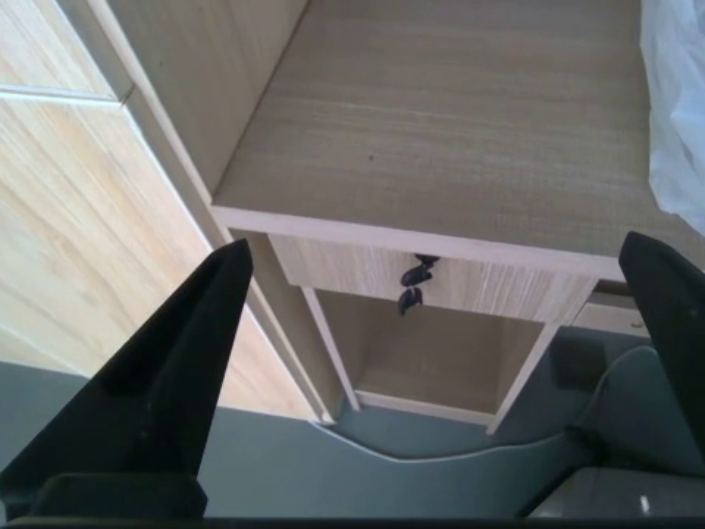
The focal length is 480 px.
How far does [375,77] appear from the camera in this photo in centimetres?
44.9

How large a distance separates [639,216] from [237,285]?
33.5 cm

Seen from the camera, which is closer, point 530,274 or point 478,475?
point 530,274

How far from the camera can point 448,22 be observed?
1.605ft

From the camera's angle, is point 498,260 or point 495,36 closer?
point 498,260

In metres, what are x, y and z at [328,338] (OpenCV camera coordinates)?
(-0.032, 0.103, 0.667)

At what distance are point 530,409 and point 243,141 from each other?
0.79m

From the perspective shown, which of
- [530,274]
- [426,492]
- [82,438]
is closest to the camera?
[82,438]

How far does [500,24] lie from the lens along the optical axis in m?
0.48

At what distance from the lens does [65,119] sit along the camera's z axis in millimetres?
317

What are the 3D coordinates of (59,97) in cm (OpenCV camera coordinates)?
(-17.4, -9.9, 30.1)

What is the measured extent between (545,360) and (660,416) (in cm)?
23.6

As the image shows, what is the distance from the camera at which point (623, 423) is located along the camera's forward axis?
35.24 inches

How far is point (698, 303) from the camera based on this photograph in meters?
0.09

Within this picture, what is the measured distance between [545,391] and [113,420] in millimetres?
996

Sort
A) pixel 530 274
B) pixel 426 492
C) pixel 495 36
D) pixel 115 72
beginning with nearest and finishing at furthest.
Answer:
pixel 115 72 < pixel 530 274 < pixel 495 36 < pixel 426 492

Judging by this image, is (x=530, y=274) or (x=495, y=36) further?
(x=495, y=36)

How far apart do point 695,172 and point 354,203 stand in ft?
0.79

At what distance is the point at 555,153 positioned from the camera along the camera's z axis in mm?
386

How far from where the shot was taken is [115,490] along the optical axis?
0.07 meters

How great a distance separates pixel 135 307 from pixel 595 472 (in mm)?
832

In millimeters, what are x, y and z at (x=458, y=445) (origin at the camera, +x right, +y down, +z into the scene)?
(208, 355, 919)

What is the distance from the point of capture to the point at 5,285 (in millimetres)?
594
